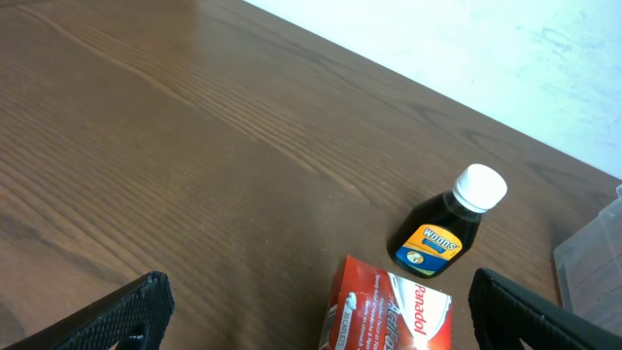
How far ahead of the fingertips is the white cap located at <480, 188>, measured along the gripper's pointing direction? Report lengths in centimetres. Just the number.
11.7
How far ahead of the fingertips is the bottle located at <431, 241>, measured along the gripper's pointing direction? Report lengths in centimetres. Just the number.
13.1
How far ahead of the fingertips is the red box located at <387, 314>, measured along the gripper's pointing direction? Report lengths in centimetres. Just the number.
7.9
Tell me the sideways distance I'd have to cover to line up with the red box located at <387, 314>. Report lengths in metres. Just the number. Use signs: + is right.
0.050
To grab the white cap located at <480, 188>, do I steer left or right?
right
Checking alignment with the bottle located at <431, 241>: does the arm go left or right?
right
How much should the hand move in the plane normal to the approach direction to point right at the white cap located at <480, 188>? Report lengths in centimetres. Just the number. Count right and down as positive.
11.4, 2.9
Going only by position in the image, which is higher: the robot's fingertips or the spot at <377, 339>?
the robot's fingertips
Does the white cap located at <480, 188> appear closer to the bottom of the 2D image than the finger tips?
no
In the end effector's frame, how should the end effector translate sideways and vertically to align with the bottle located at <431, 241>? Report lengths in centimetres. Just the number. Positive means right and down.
9.3, 8.5
